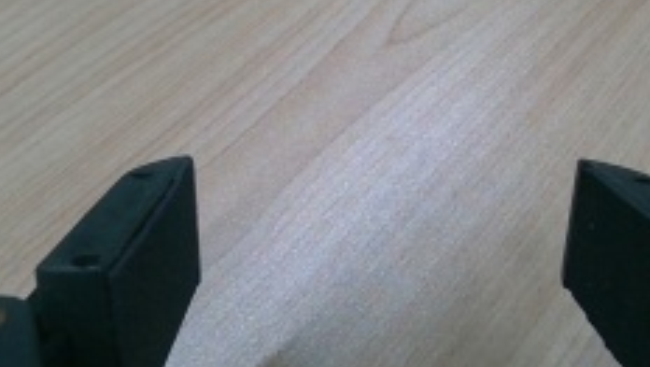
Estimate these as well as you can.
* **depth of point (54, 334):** 0.068 m
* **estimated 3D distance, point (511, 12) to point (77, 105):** 0.123 m
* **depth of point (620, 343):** 0.084 m
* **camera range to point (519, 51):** 0.162 m
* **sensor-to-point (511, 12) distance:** 0.171 m
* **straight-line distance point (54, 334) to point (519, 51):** 0.135 m
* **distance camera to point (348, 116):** 0.154 m
